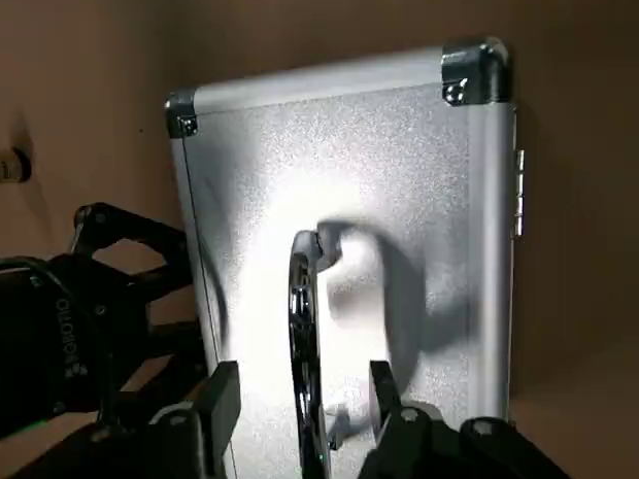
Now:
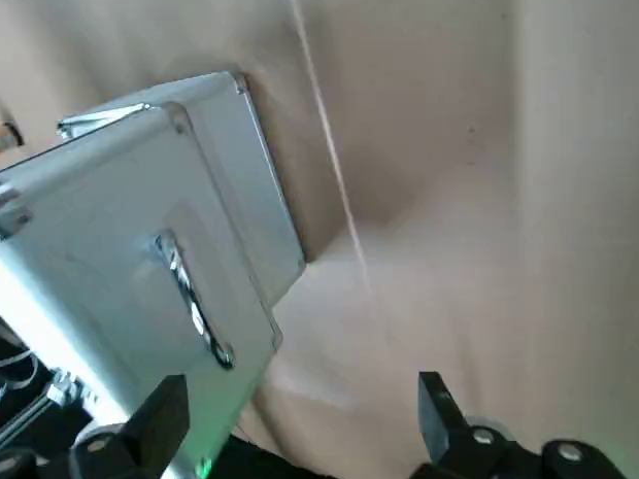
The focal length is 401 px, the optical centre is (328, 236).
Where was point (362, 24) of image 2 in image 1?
out of view
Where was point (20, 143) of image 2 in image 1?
[25, 175]
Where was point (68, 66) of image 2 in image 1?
[170, 74]
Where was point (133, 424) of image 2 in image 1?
on the gripper
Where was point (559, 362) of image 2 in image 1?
out of view
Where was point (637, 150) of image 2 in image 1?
out of view
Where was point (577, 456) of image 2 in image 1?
on the gripper
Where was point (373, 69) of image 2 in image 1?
out of view
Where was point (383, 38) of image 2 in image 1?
out of view
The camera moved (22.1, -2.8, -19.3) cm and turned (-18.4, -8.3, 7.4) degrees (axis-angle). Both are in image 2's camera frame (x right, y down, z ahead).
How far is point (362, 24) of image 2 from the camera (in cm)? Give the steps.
In image 1: out of view, so can't triangulate
Depth ≈ 31.3 cm
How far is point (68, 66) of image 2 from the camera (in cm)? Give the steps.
In image 1: (170, 74)
Lens distortion: small
Corrected for the turn = (170, 74) rotated by (18.4, 8.3, -7.4) degrees = (179, -66)
Shift in y = -66 − 66 = -132 px
Pixels from centre = -66 − 236 = -302 px
Depth = (focal length × move down − pixels from centre × move ahead) ÷ shift = (401 × (-2.8) − (-302) × (-19.3)) ÷ (-132) = (-1122.8 − 5828.6) ÷ (-132) = -6951.4 ÷ (-132) = 52.7 cm
